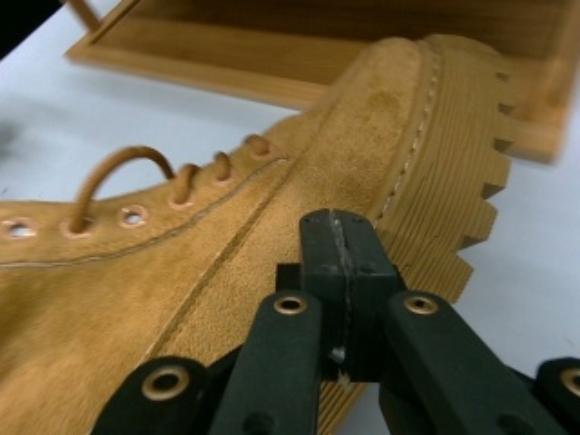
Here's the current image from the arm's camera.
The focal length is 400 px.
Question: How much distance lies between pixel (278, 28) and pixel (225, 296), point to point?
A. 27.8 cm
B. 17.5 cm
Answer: A

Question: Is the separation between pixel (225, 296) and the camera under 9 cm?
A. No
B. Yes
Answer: A

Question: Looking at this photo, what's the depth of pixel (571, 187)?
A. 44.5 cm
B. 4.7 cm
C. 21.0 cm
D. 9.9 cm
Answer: C

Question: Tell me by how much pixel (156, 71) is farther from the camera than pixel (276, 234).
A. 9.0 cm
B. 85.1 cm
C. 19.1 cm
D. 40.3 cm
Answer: C

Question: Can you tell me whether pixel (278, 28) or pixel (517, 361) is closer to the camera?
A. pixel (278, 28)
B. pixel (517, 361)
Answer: B

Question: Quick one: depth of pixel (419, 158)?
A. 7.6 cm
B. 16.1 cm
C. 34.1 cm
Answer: B

